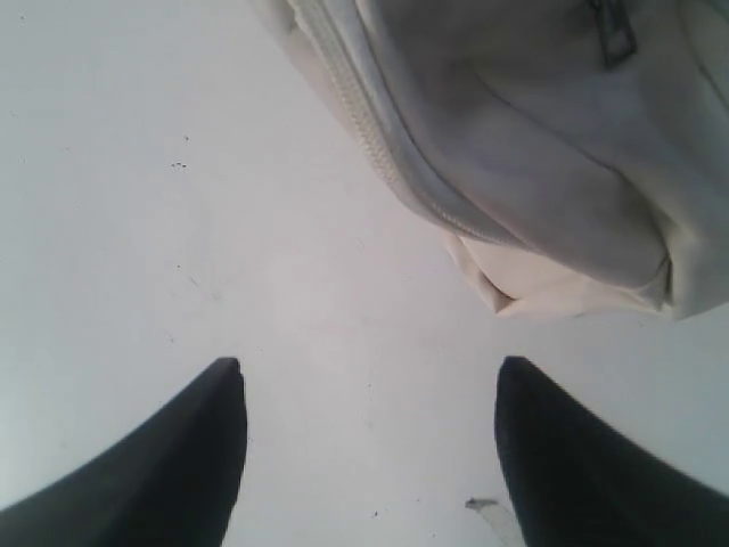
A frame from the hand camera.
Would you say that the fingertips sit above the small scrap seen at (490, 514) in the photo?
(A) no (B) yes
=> B
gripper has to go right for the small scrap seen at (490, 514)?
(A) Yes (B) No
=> A
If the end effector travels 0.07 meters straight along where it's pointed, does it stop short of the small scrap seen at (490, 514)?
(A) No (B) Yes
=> B
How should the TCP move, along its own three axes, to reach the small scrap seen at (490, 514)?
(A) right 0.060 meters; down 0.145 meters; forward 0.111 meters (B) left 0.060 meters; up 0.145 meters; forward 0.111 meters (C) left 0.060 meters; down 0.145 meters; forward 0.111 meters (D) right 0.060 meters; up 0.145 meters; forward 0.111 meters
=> A
